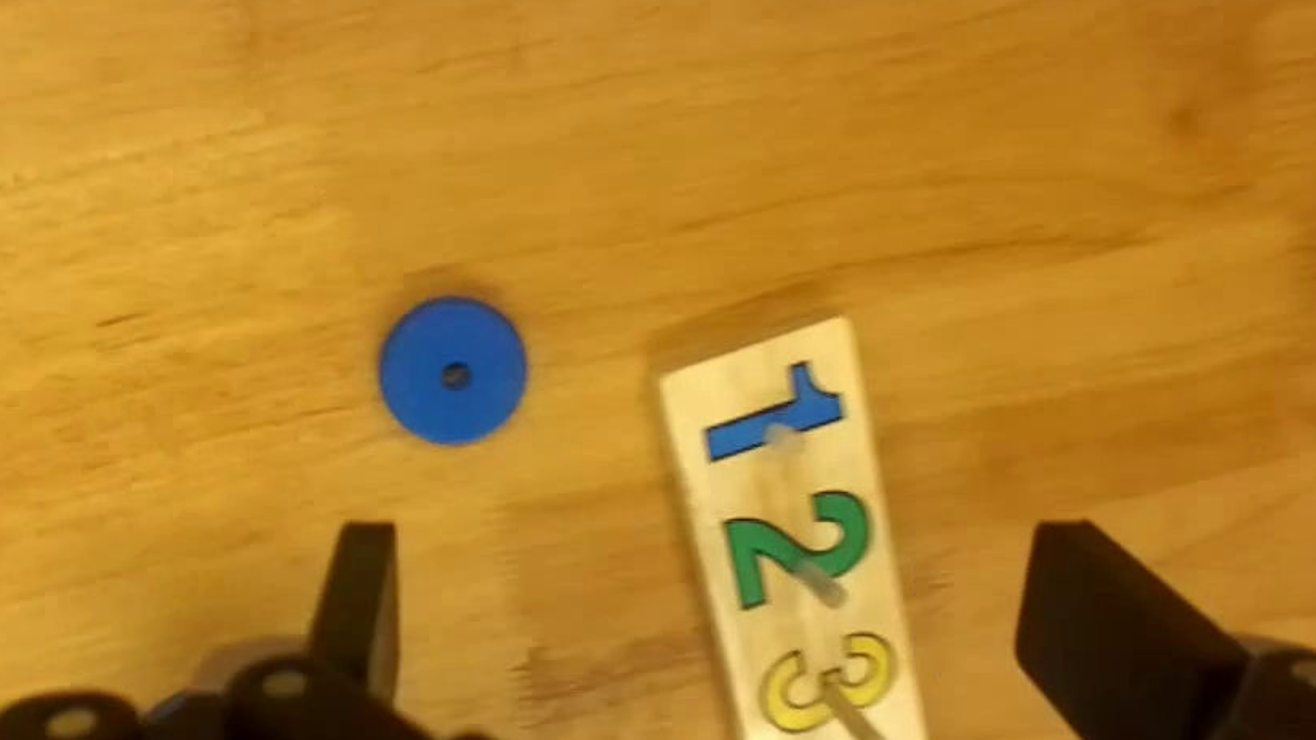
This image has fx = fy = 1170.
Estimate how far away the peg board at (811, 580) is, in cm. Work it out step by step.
True size ≈ 5.5 cm
Endpoints: (707, 600), (896, 565)
Apparent size = √((896 - 707)² + (600 - 565)²) = 192 px
Depth = focal length · true size / apparent size = 1170 · 5.5 / 192 = 33.5 cm
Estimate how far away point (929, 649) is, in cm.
34.7
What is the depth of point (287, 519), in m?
0.306
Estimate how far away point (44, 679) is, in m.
0.306
